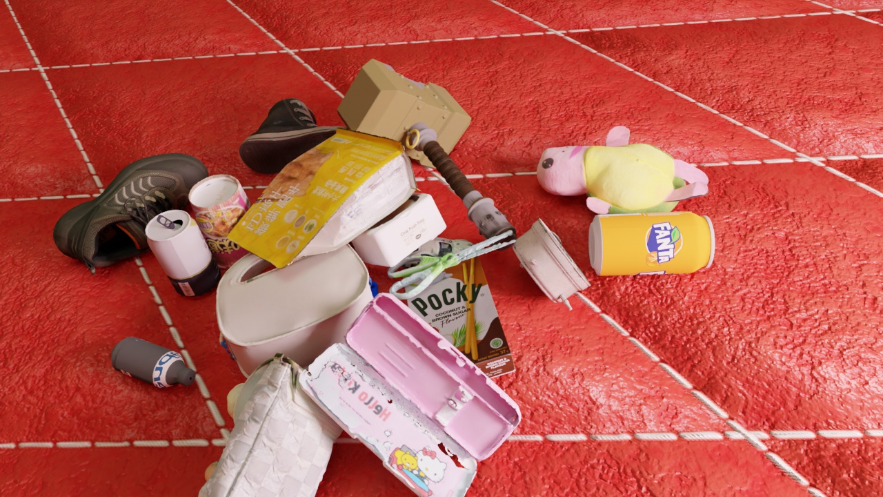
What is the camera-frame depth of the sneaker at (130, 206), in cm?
92.4
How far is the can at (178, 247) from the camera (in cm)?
84.2
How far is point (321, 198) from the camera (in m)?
0.795
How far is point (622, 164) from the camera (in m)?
0.852
